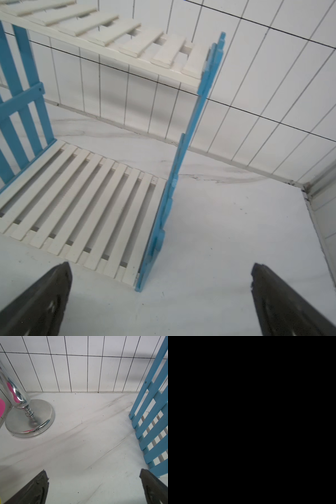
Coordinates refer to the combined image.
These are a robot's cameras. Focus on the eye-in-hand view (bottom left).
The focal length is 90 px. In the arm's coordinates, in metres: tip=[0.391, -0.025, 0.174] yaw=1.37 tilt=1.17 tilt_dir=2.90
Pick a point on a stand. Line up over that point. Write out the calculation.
Stand: at (40, 417)
Going straight down, the gripper lands at: (86, 491)
Error right in the image ≈ -0.158 m
Error up in the image ≈ 0.182 m
Image right, in the arm's axes = (cos(yaw), sin(yaw)) = (cos(1.37), sin(1.37)) = (0.199, 0.980)
Image up, in the arm's axes = (-sin(yaw), cos(yaw)) = (-0.980, 0.199)
Move = error right * image right + error up * image up = -0.158 * (0.199, 0.980) + 0.182 * (-0.980, 0.199) = (-0.210, -0.119) m
New position = tip + move = (0.391, -0.025) + (-0.210, -0.119) = (0.181, -0.144) m
Distance to move = sqrt((-0.210)^2 + (-0.119)^2) = 0.241 m
Already lined up (within 0.02 m)? 0.241 >= 0.02, so no
